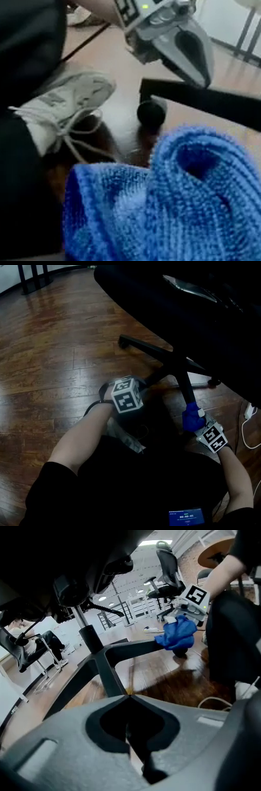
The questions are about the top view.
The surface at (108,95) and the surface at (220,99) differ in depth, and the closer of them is the surface at (220,99).
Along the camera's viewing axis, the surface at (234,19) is 2.23 meters out.
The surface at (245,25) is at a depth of 2.00 meters.
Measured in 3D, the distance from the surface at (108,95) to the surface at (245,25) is 2.72 meters.
